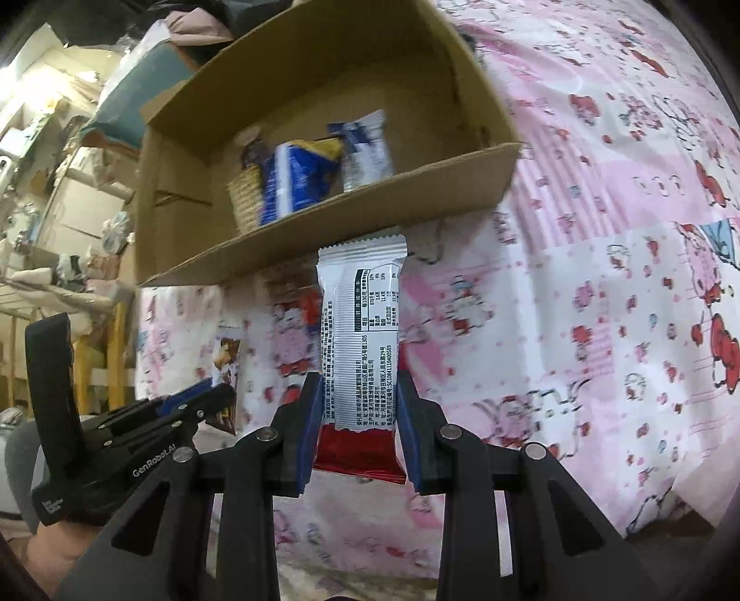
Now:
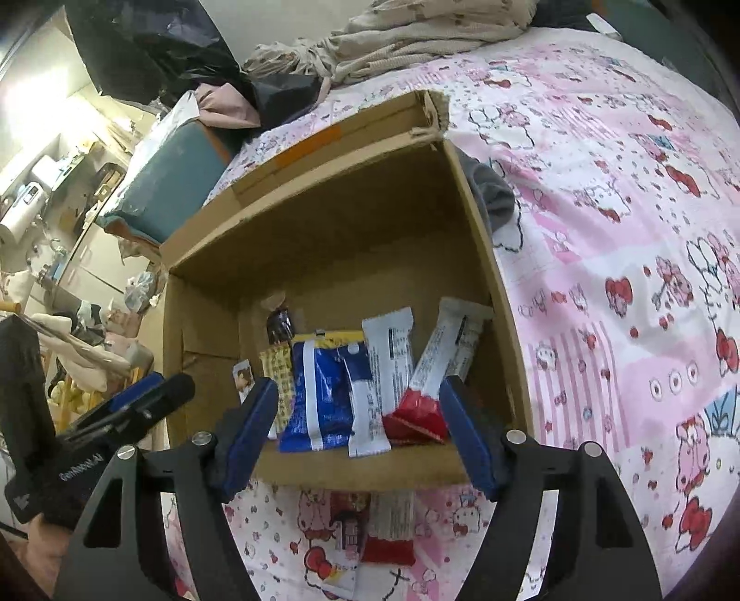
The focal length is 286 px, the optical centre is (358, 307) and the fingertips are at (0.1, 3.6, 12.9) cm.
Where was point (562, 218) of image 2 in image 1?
[522, 58]
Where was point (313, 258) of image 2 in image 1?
[288, 89]
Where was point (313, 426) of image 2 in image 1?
[284, 212]
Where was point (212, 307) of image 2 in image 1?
[188, 156]
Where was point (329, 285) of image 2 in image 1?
[302, 111]
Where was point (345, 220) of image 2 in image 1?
[317, 50]
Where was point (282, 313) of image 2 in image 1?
[257, 144]
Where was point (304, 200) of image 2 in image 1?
[283, 25]
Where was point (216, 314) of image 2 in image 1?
[191, 162]
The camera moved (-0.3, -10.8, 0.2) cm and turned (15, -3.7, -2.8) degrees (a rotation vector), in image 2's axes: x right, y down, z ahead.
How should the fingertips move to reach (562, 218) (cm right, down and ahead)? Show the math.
Match in image 1: (522, 58)
Lens distortion: too large to triangulate
Estimated depth: about 20.5 cm
Right of the camera: about 18.8 cm
Down from the camera: about -8.2 cm
From the fingertips = (right, down, depth) - fingertips = (18.8, -8.2, 20.5) - (0.1, 3.6, 12.9) = (18.7, -11.8, 7.6) cm
Between the fingers? no
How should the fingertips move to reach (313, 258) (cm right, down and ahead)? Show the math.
Match in image 1: (288, 89)
Lens distortion: too large to triangulate
Estimated depth: about 26.8 cm
Right of the camera = (x - centre x) * depth / focal length = (313 - 358) * 26.8 / 286 = -4.2 cm
Down from the camera = (y - centre y) * depth / focal length = (258 - 307) * 26.8 / 286 = -4.6 cm
From the fingertips = (right, down, depth) - fingertips = (-4.2, -4.6, 26.8) - (0.1, 3.6, 12.9) = (-4.3, -8.2, 13.9) cm
Between the fingers? no
